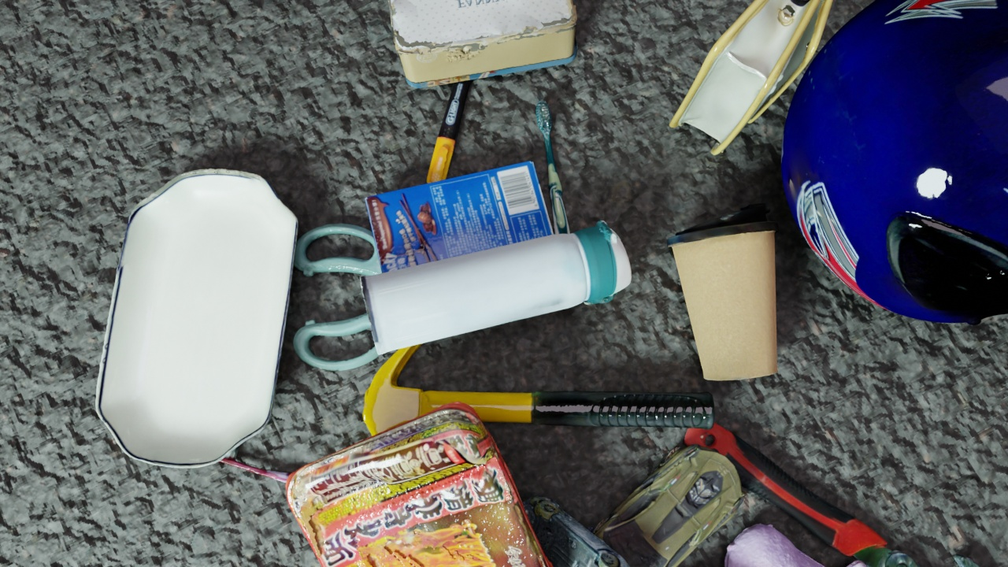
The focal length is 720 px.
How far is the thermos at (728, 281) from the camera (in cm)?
61.8
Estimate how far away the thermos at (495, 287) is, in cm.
61.2
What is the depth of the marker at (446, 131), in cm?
68.5
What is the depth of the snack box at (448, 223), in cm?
65.4
